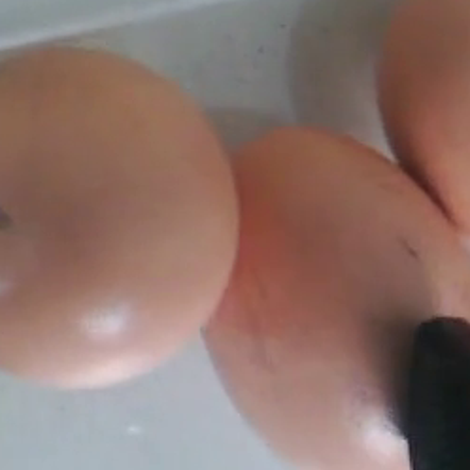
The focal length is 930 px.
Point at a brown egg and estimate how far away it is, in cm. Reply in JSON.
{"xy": [72, 204], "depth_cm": 10.9}
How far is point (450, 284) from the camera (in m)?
0.125
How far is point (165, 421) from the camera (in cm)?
16.8
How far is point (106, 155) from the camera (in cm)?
11.2
